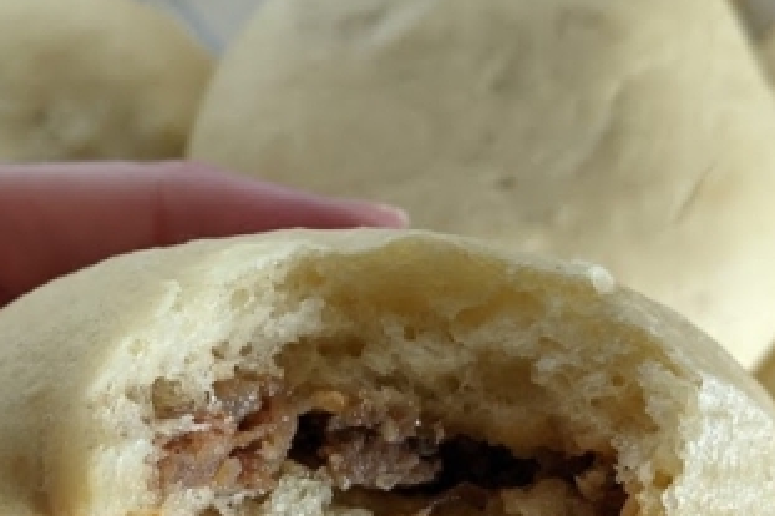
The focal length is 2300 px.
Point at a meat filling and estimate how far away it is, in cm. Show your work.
Location: (347, 449)
Opposite edges: (158, 410), (606, 474)
Size in pixels = sqrt((606 - 158)^2 + (474 - 410)^2) = 453 px
Actual size: about 4.7 cm
Distance from the camera = focal length * actual size / size in pixels = 2300 * 4.7 / 453 = 23.9 cm
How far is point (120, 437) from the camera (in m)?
0.228
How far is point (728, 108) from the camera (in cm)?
31.8
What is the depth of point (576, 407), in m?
0.231
